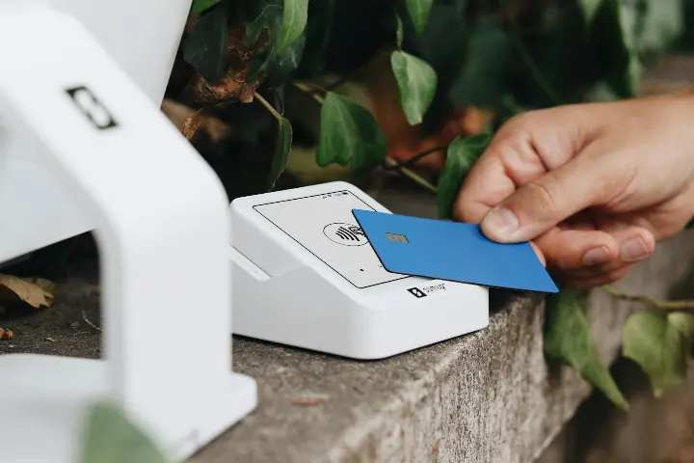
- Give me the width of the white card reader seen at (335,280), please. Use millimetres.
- Roughly 72 mm
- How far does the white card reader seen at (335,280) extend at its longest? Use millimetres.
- Roughly 116 mm
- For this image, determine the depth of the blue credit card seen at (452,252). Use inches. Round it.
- Roughly 24 in
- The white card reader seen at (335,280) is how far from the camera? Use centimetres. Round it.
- Roughly 56 cm
